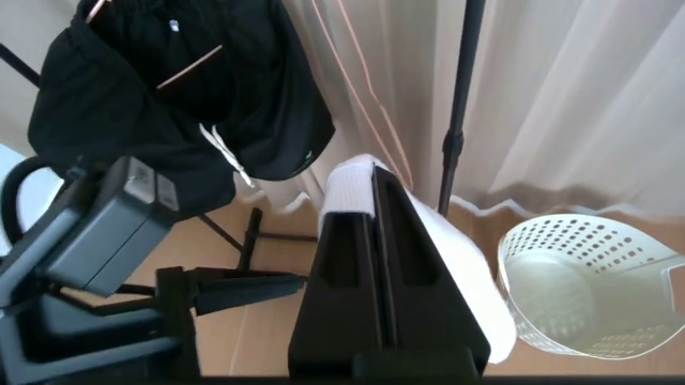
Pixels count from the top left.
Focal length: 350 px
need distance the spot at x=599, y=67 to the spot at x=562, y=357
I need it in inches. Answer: About 35.7 in
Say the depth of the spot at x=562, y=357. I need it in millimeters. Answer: About 1121 mm
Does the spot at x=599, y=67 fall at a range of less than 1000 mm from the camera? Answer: Yes
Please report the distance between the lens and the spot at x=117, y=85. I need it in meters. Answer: About 0.510 m
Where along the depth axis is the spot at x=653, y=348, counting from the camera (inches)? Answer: About 32.8 in
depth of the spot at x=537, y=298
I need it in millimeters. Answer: About 1185 mm
